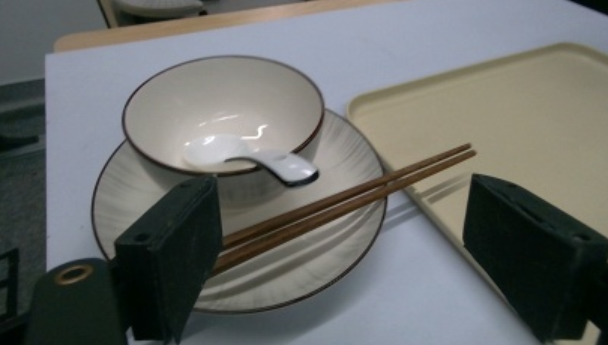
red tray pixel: not visible
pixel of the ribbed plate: (337, 242)
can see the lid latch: N
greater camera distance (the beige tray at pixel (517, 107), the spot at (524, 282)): the beige tray at pixel (517, 107)
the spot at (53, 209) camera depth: 22 cm
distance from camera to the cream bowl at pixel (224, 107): 24 cm
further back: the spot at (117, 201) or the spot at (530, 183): the spot at (530, 183)
